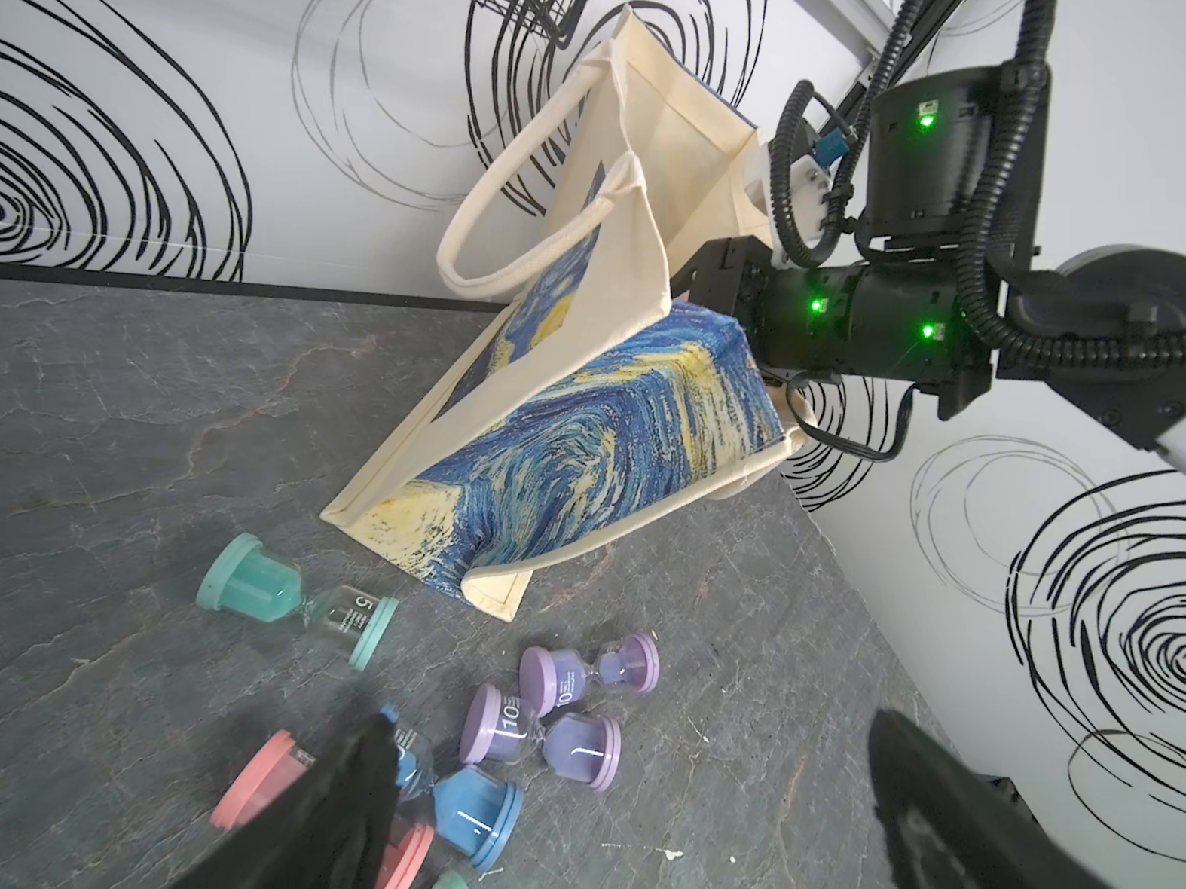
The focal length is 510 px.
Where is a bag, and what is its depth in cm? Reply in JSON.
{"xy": [603, 410], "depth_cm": 29.8}
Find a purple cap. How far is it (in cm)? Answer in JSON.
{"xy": [603, 780], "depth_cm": 34.0}
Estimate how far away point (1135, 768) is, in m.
0.532
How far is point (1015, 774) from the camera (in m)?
0.612
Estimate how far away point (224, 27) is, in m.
0.342
